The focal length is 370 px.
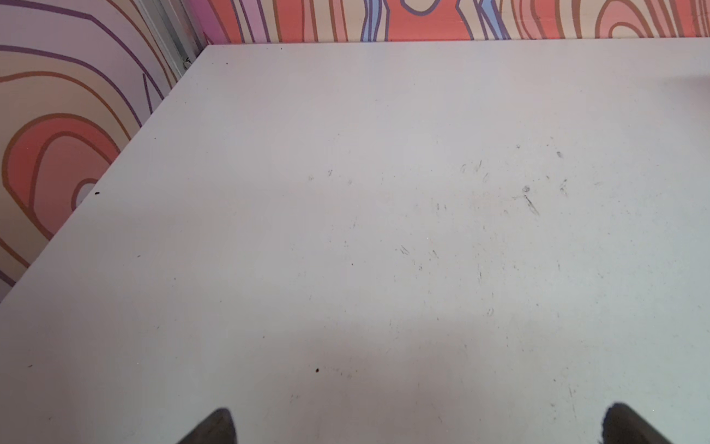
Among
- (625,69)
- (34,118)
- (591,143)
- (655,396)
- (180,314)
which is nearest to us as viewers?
(655,396)

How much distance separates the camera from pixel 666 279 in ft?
0.568

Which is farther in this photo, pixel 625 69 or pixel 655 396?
pixel 625 69

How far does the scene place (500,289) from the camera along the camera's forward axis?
0.622 feet

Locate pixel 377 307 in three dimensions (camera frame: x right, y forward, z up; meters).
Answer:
(0.014, 0.198, -0.043)

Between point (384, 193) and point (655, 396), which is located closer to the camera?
point (655, 396)

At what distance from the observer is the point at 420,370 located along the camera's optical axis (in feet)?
0.569

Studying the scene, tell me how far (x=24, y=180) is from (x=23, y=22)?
0.356 feet

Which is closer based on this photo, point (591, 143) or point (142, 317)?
point (142, 317)

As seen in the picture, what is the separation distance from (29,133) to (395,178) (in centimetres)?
27.8

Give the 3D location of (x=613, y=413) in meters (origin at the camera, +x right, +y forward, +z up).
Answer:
(0.064, 0.081, -0.044)

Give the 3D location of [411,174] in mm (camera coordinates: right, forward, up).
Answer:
(41, 256, 31)

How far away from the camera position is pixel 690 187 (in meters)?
0.204

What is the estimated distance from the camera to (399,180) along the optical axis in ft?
0.832

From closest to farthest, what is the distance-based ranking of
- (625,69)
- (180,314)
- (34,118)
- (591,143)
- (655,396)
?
1. (655,396)
2. (180,314)
3. (591,143)
4. (625,69)
5. (34,118)

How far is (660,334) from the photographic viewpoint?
158 millimetres

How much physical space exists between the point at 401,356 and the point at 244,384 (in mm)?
77

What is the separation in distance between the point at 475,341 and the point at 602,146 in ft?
0.565

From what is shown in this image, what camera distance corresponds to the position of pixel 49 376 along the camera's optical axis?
211 mm

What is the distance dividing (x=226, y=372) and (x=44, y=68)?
286mm

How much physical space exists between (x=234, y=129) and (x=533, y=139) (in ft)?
0.782

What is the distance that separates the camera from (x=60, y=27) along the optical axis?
1.114ft

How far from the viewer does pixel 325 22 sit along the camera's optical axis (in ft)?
1.371
